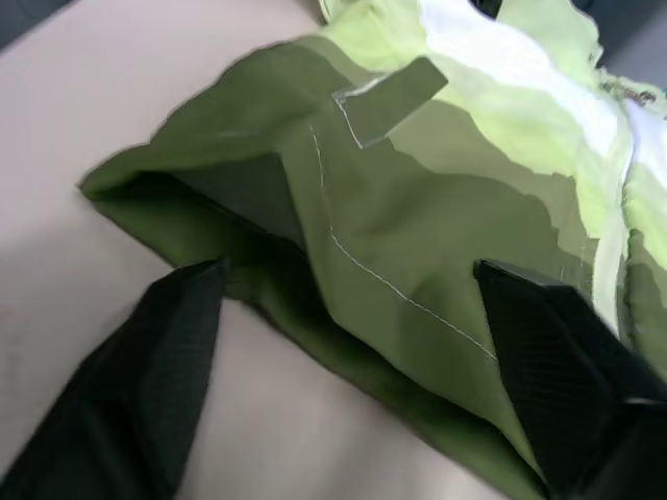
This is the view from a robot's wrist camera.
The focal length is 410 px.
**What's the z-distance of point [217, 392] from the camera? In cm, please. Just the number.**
9.0

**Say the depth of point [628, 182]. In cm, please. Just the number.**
23.3

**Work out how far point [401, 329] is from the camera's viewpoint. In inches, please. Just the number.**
4.2

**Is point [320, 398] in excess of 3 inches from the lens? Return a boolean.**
True

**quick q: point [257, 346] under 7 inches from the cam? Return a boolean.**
True

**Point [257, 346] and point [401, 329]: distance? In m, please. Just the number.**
0.036

